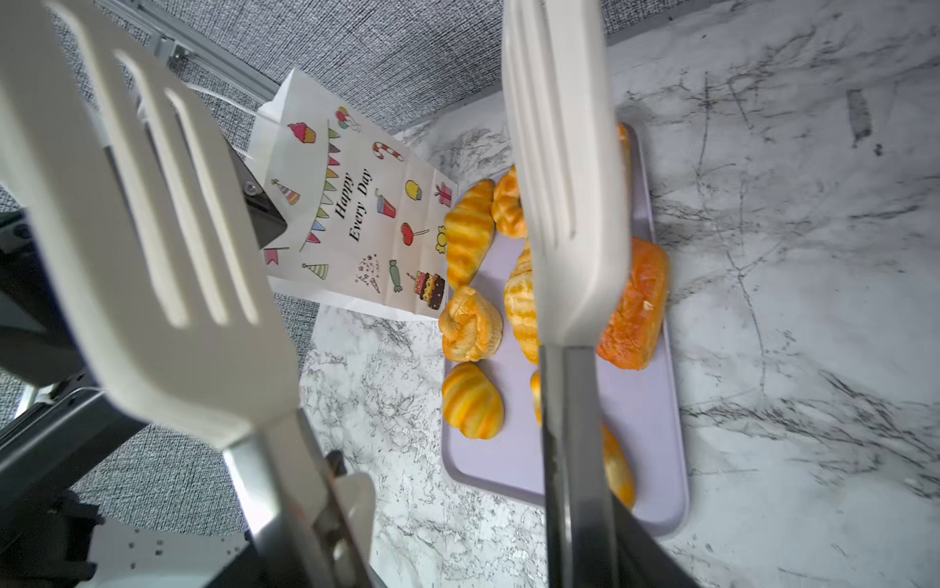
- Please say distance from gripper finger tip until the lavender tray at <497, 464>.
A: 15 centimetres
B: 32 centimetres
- B: 32 centimetres
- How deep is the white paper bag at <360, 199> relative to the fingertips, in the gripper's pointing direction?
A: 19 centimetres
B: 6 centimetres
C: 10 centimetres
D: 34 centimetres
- D: 34 centimetres
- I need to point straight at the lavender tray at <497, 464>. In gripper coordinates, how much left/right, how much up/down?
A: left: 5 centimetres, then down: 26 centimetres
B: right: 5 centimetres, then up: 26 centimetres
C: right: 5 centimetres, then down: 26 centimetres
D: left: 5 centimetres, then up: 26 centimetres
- C: right: 5 centimetres, then down: 26 centimetres
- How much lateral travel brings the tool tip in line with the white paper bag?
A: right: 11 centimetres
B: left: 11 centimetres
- B: left: 11 centimetres
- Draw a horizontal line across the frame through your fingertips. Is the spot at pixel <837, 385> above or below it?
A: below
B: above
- B: above
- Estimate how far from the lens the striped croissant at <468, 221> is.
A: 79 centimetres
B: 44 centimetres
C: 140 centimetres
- B: 44 centimetres
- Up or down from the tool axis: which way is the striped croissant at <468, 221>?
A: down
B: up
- A: down
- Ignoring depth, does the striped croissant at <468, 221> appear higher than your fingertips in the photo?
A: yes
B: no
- A: yes
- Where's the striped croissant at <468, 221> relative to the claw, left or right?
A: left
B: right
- B: right
